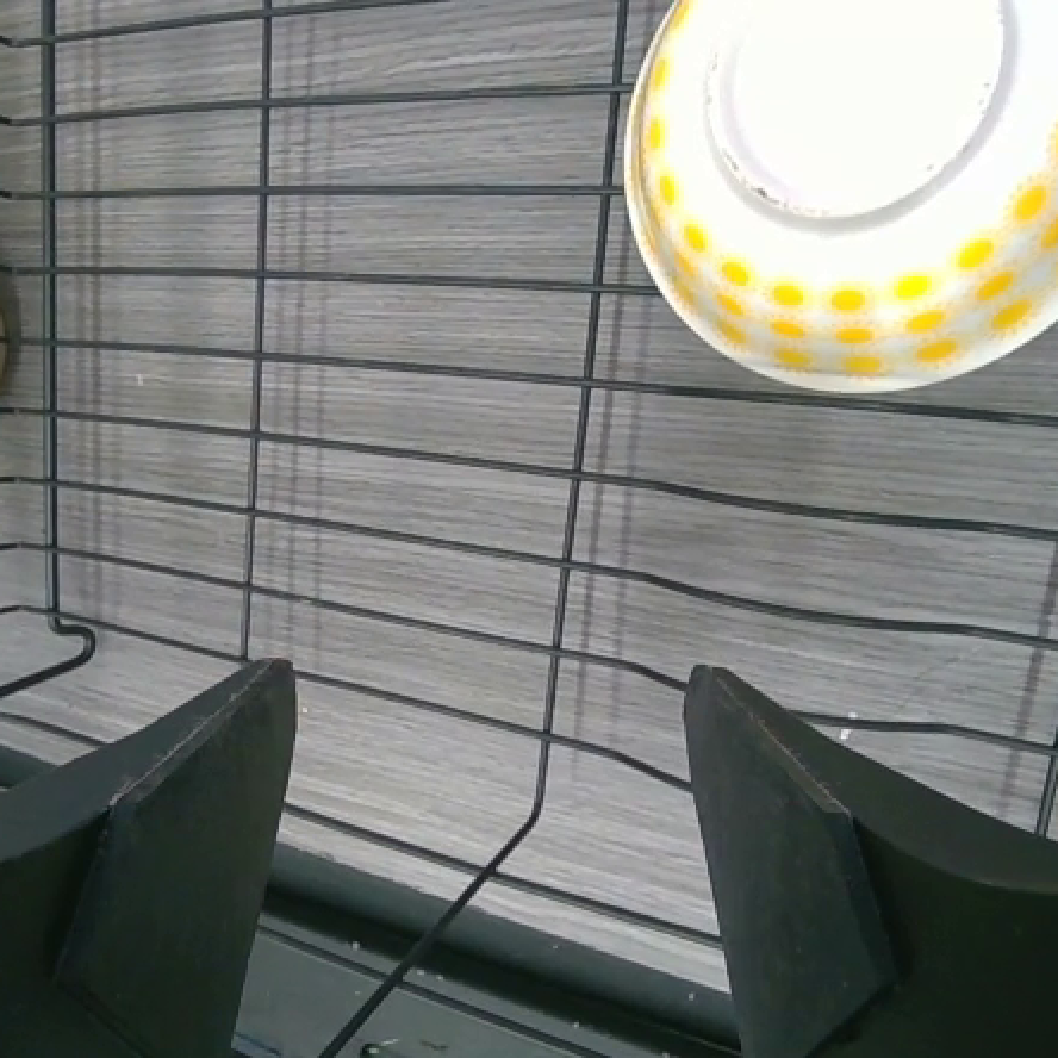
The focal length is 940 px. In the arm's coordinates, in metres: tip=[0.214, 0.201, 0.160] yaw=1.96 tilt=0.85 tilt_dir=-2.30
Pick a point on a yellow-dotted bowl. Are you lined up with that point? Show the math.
Yellow-dotted bowl: at (875, 191)
Where the gripper would land if lowered straight down: (688, 586)
Offset right in the image ≈ 0.047 m
Offset up in the image ≈ 0.086 m
Image right, in the arm's axes = (cos(yaw), sin(yaw)) = (cos(1.96), sin(1.96)) = (-0.379, 0.925)
Image up, in the arm's axes = (-sin(yaw), cos(yaw)) = (-0.925, -0.379)
Move = offset right × image right + offset up × image up = 0.047 × (-0.379, 0.925) + 0.086 × (-0.925, -0.379) = (-0.097, 0.011) m
Target = tip + move = (0.214, 0.201) + (-0.097, 0.011) = (0.117, 0.212) m
Length of the move = √((-0.097)² + 0.011²) = 0.098 m
Lined up (within 0.02 m)? 0.098 ≥ 0.02, so no
